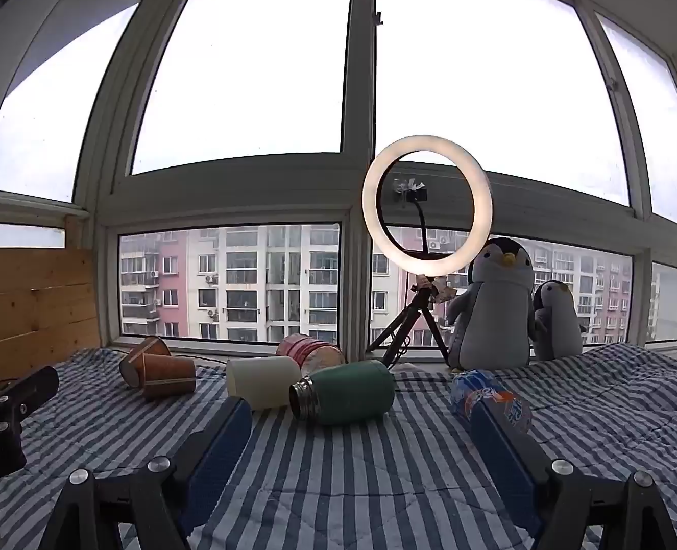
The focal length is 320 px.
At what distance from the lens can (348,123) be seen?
2.187 feet

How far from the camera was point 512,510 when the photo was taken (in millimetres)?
59

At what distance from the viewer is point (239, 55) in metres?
0.697

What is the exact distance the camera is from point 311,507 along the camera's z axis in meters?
0.208

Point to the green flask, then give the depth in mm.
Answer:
(342, 391), 359 mm

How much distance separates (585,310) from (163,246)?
1192 millimetres

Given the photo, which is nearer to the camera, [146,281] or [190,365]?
[190,365]

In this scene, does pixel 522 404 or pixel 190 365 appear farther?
pixel 190 365

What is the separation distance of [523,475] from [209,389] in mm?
490

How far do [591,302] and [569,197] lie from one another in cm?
31.9

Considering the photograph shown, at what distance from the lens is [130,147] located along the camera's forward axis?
69.4cm

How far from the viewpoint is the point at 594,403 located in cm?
34.8

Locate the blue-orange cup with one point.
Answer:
[490,397]

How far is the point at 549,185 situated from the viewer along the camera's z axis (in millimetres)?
679

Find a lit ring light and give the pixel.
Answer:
[427,216]

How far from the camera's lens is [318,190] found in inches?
26.21

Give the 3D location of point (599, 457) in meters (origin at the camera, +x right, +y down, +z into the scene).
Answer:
(0.292, 0.194, 0.215)

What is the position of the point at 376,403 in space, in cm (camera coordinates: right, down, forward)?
(4.6, 16.0, 37.2)

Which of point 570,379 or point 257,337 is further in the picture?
point 257,337

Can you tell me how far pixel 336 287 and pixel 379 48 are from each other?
0.670 m
